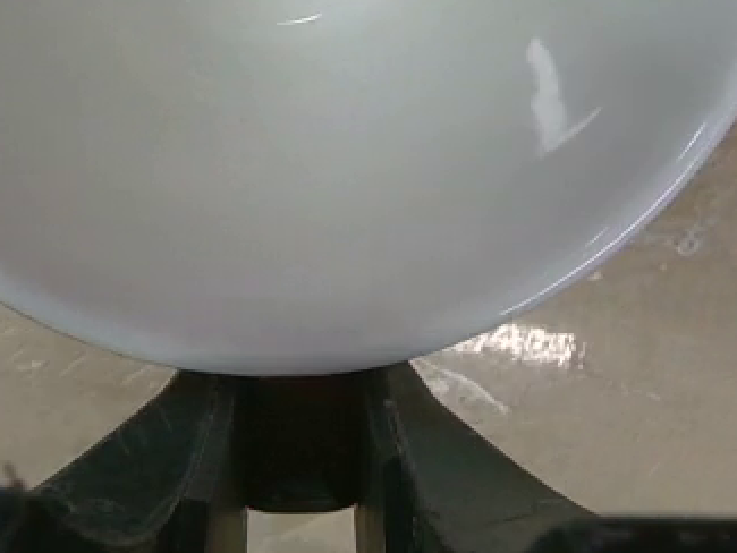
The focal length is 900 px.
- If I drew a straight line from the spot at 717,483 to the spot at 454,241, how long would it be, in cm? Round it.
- 21 cm
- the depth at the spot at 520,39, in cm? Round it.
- 12 cm
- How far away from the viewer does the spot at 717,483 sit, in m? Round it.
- 0.28 m
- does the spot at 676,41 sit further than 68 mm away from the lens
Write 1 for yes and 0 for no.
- 1
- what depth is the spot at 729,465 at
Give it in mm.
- 281 mm
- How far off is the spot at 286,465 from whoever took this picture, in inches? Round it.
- 5 in
